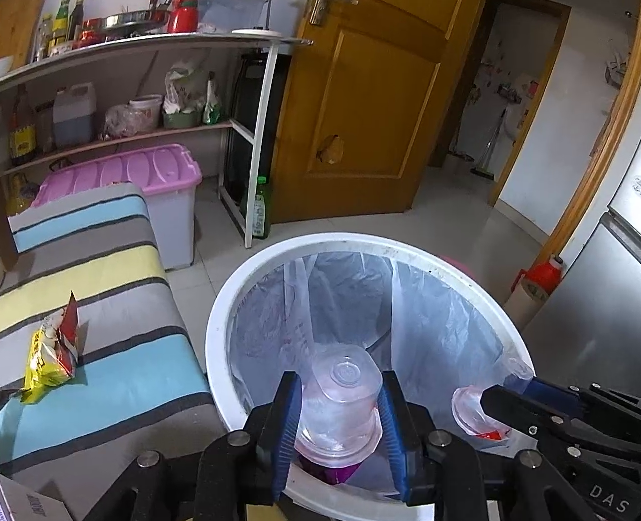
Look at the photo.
What is the distance between the camera and the spot at column 433, row 470?
Answer: 2.4 in.
Say how much deeper the spot at column 523, row 192 sits than the spot at column 558, row 381.
Answer: 57.6 in.
What distance separates the spot at column 134, row 445 from the camera?
Answer: 4.4 in.
checking depth order, the spot at column 491, row 150 or the spot at column 355, row 332 nearer the camera?
Answer: The spot at column 355, row 332.
Would you say the spot at column 203, row 517 sits under 0.78 in away from the camera?
Answer: No.
Could you tell me how far apart the spot at column 523, row 192 and the spot at column 558, row 381 really are?
Answer: 77.5 in.
